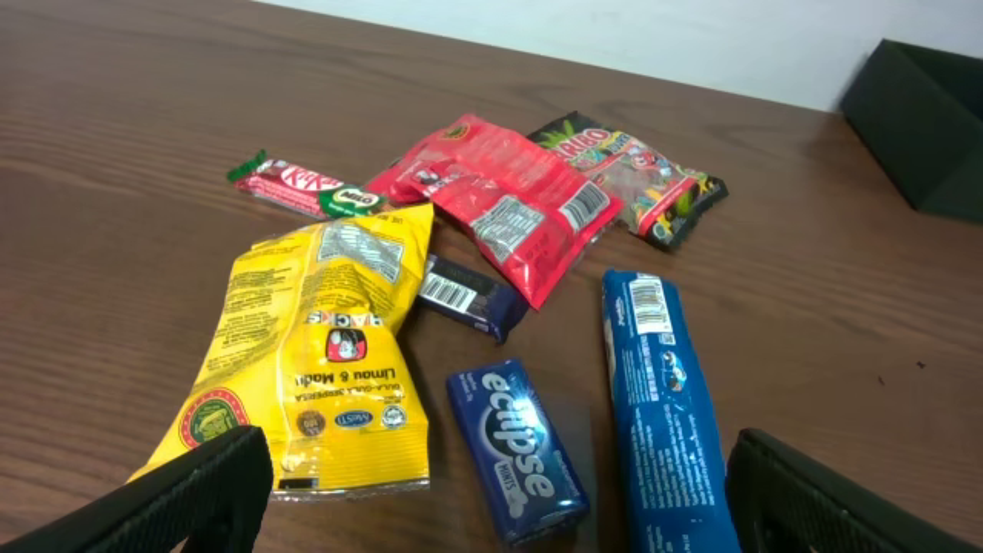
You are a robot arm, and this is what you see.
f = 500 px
Which border of the frame, left or right, lies nearest the yellow bag at (301,377)?
Left.
Which fits the blank to make this false, farther from or closer to: 'the small blue packet at (670,452) is ___ the camera than the red packet at (530,208)'?
Farther from.
First claim: the red packet at (530,208) is nearer the camera than the small blue packet at (670,452). Second claim: the small blue packet at (670,452) is nearer the camera than the red packet at (530,208). Which is false, the second claim or the first claim?
The first claim.
